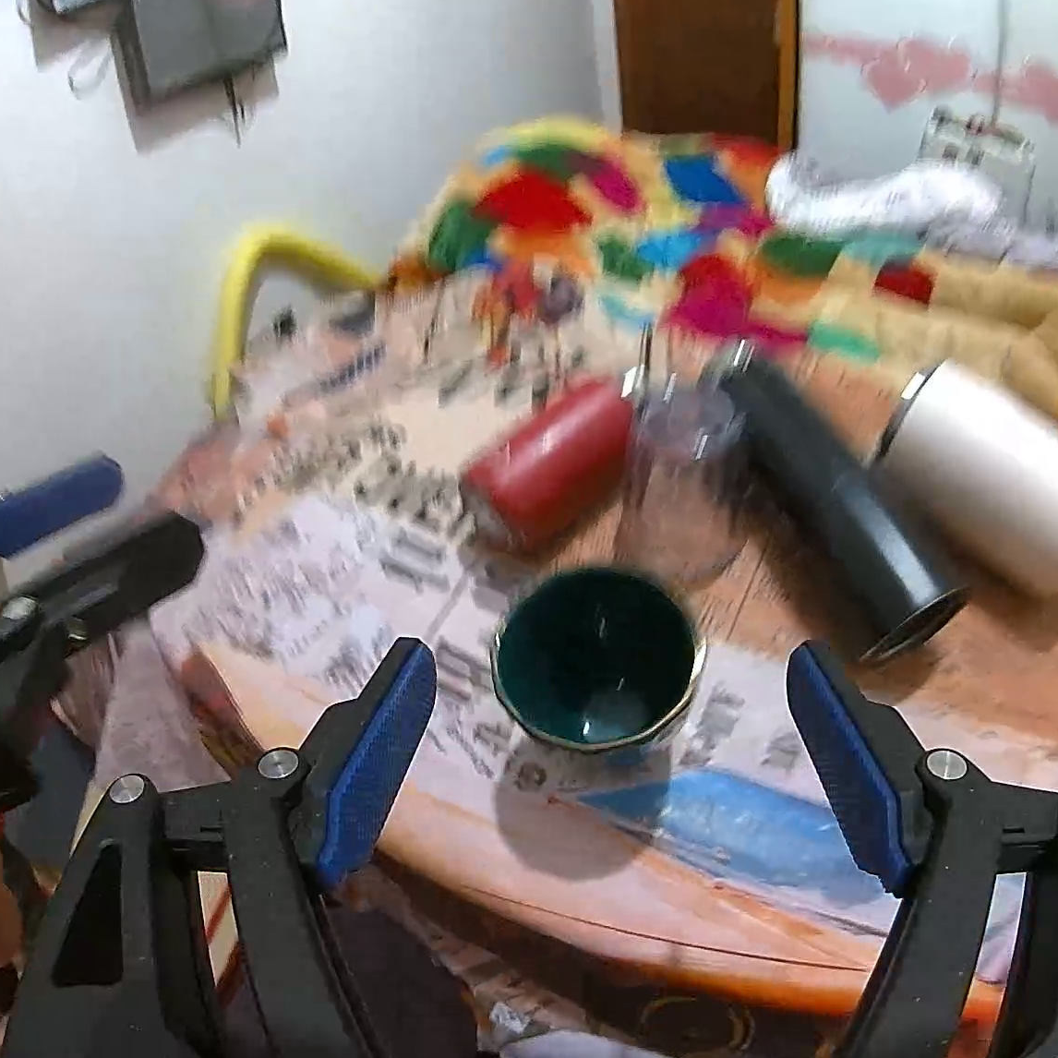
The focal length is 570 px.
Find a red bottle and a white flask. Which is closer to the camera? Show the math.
Red bottle: pixel (553, 470), depth ~ 30.8 cm
White flask: pixel (1005, 485), depth ~ 24.3 cm
Compare the depths: 24.3 < 30.8
Answer: white flask
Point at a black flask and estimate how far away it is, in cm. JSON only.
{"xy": [845, 502], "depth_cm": 25.8}
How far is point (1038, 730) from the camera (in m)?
0.219
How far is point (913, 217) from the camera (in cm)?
69.6
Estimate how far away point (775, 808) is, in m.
0.225
